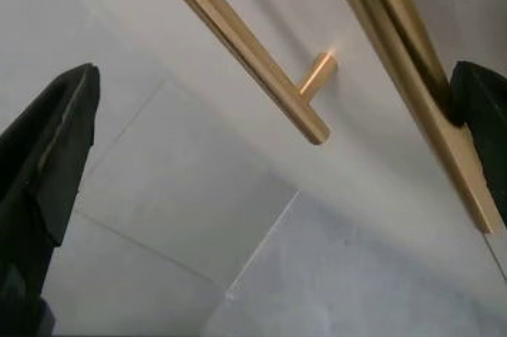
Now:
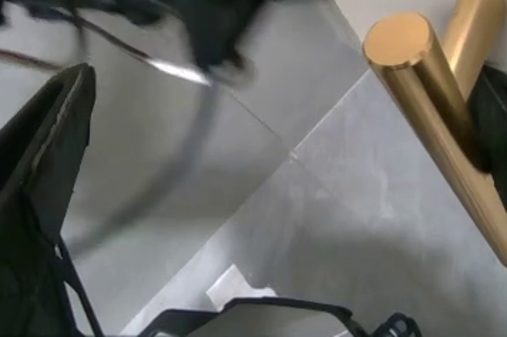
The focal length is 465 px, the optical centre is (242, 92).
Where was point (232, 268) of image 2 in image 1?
out of view
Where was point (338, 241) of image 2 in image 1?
out of view
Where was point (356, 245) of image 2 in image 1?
out of view
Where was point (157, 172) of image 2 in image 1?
out of view
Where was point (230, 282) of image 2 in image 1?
out of view
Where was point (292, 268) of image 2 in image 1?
out of view
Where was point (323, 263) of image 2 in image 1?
out of view
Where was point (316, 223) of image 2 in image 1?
out of view
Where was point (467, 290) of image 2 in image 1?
out of view
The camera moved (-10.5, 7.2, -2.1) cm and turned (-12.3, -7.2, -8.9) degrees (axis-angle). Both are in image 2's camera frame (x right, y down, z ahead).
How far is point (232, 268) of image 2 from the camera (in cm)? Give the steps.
Match in image 1: out of view, so can't triangulate
Estimated depth ~ 90.8 cm
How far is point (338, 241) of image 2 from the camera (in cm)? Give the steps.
Match in image 1: out of view, so can't triangulate
Estimated depth ~ 80.8 cm
